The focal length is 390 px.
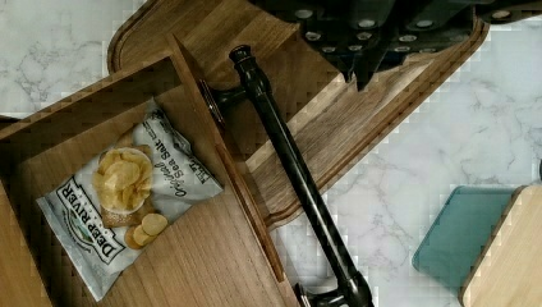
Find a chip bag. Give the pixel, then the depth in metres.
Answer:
(128, 198), 0.408 metres

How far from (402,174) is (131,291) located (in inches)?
13.33

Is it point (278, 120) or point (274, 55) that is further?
point (274, 55)

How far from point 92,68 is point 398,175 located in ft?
1.274

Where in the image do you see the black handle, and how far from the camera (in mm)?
(288, 160), 394 mm

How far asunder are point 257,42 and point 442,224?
29.8 centimetres

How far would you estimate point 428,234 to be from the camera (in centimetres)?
46.0

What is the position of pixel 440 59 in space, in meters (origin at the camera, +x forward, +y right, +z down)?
(0.462, 0.191, -0.105)

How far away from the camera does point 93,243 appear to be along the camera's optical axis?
41.3 cm

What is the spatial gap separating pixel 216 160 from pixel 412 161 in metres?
0.230

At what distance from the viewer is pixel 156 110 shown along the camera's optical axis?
42.5 cm

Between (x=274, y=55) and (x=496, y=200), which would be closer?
(x=496, y=200)

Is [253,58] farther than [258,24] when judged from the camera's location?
No

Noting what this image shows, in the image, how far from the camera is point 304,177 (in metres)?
0.392

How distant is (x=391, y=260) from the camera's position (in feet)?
1.525

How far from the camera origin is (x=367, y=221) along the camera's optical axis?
46.8 cm

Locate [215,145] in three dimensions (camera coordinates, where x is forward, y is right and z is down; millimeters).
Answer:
(366, -57, -4)

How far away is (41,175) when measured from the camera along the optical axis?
455 millimetres

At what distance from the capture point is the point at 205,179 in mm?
411
